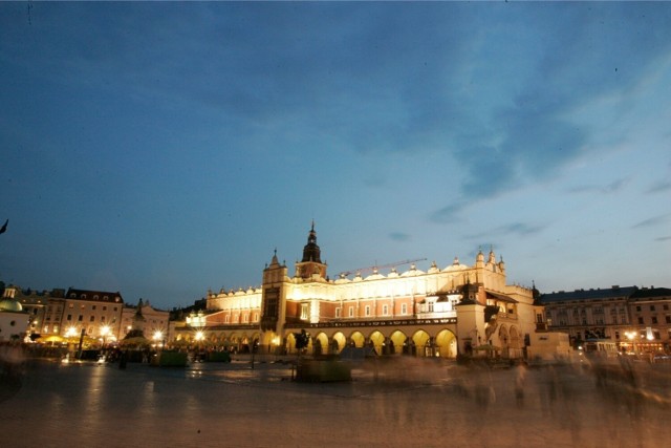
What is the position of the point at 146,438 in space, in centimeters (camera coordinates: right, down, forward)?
(-333, 376, 800)

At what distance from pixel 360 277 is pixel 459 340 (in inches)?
1021

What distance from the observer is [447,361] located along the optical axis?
45.1 metres

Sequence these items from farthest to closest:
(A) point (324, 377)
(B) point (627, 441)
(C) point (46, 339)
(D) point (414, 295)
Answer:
(D) point (414, 295)
(C) point (46, 339)
(A) point (324, 377)
(B) point (627, 441)

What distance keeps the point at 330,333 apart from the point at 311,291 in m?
11.5

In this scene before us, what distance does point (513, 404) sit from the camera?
1374cm

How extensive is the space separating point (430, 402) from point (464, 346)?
117ft

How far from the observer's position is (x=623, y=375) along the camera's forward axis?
28.0 meters

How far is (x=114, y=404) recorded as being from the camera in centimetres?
1206

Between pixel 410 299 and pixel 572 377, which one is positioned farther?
pixel 410 299

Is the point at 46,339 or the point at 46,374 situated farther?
the point at 46,339

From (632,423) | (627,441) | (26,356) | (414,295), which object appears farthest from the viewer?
(414,295)

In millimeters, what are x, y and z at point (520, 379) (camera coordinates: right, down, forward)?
(10170, 8528, 24984)

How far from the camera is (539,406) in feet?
43.6

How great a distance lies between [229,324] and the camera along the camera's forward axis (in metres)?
79.4

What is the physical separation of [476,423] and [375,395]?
6.39m

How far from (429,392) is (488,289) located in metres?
45.3

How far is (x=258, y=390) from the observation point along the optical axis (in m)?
17.0

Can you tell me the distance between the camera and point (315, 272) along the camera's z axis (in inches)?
3093

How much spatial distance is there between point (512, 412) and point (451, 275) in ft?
166

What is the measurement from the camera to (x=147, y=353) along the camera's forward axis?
128 feet

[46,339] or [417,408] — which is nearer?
[417,408]

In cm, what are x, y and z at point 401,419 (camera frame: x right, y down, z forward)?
(157, 468, 1091)
